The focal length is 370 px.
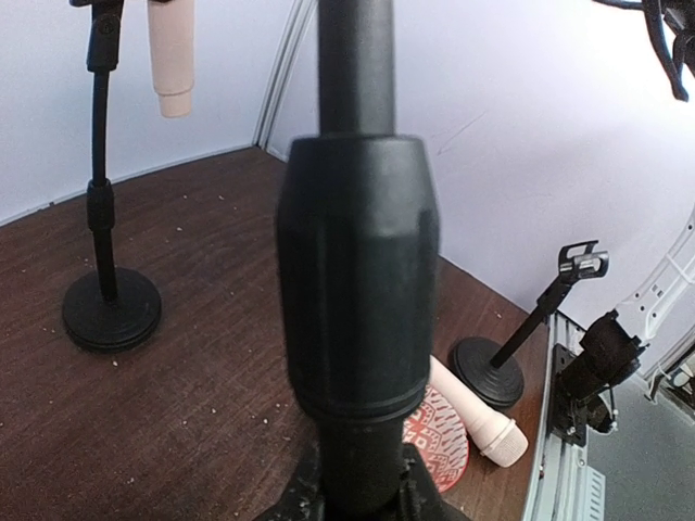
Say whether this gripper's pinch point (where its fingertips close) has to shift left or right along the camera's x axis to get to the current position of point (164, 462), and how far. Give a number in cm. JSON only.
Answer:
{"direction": "left", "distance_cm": 15.4}

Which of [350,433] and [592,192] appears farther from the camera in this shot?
[592,192]

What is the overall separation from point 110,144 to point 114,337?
35.5 centimetres

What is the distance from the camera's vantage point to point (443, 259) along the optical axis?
2.142 ft

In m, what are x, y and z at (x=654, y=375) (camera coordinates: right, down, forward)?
(0.615, 0.215, 0.564)

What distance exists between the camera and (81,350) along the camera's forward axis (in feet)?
0.90

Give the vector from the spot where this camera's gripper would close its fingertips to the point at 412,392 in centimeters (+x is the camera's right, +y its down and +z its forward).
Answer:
(0.7, -3.5, -4.1)

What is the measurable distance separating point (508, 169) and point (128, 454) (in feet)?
2.19

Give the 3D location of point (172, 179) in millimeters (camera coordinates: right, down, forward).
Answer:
(-305, -151, 538)

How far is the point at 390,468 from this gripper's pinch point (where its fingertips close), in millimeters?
36

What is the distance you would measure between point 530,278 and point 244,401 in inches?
22.13

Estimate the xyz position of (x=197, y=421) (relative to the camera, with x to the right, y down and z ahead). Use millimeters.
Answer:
(-137, 129, 275)

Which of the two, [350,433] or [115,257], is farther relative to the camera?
[115,257]

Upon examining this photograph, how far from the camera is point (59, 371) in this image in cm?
24.6

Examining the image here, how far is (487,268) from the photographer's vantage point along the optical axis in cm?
68.4

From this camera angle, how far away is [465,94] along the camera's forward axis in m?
0.58

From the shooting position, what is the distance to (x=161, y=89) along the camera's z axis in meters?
0.21

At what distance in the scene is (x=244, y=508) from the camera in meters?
0.23

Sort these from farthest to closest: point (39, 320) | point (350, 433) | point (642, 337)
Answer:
point (642, 337) → point (39, 320) → point (350, 433)

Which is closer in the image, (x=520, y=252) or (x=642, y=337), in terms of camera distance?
(x=642, y=337)

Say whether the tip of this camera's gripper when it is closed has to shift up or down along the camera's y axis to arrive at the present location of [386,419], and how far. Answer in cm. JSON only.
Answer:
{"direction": "up", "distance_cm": 3.1}

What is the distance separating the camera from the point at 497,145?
587mm

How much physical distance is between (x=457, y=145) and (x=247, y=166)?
39.7cm

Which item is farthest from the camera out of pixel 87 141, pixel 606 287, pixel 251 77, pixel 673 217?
pixel 251 77

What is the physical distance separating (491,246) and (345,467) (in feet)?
2.17

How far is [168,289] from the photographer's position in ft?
1.22

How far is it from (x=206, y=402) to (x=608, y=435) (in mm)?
549
